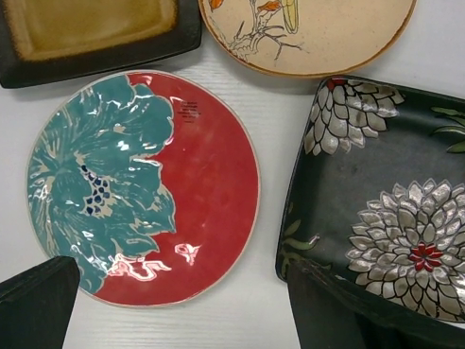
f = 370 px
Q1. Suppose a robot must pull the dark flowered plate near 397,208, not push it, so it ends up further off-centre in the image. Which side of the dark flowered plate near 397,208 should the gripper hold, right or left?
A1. Right

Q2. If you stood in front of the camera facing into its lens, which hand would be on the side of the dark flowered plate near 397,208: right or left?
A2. Left

